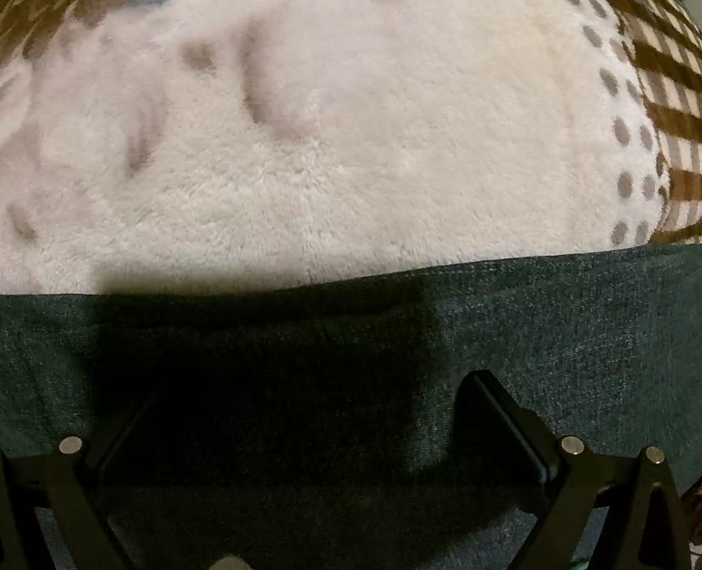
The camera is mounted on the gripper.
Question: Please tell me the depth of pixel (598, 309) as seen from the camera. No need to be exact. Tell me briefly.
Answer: The distance between the lens and pixel (598, 309) is 4 inches.

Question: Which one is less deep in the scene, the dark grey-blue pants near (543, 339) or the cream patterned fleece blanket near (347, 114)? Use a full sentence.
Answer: Of the dark grey-blue pants near (543, 339) and the cream patterned fleece blanket near (347, 114), the camera is closer to the cream patterned fleece blanket.

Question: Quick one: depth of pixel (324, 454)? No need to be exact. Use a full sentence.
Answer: From where the picture was taken, pixel (324, 454) is about 4 inches away.

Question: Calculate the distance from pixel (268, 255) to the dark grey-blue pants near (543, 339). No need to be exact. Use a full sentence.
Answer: A straight line from pixel (268, 255) to the dark grey-blue pants near (543, 339) would be 3 inches long.

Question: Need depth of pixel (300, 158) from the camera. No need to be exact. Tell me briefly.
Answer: Measured from the camera, pixel (300, 158) is 3 inches away.

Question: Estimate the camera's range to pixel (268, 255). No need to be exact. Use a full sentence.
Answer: From where the picture was taken, pixel (268, 255) is about 3 inches away.

